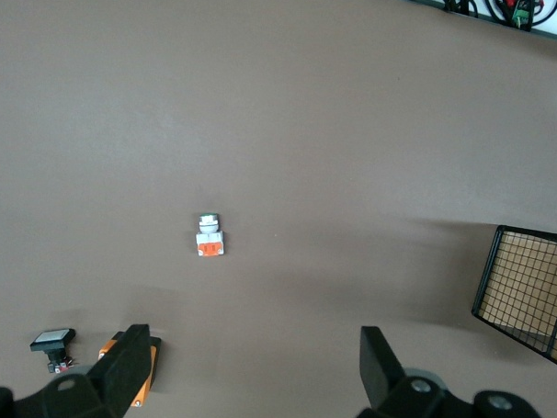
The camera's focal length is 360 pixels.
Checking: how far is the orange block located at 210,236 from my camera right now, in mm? approx. 532mm
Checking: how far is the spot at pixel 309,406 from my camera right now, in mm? approx. 588mm
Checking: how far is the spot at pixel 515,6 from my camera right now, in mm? approx. 564mm
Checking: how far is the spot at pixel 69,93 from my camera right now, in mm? approx. 528mm
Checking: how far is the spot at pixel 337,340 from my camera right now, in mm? approx. 583mm
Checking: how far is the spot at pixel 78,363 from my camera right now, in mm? approx. 558mm
